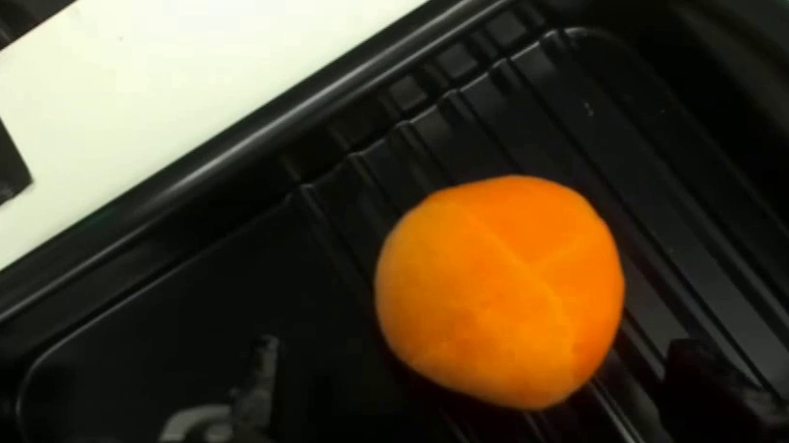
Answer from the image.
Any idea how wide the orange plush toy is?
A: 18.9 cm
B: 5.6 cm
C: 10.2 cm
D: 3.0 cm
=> B
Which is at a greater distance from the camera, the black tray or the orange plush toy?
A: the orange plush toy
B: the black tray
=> B
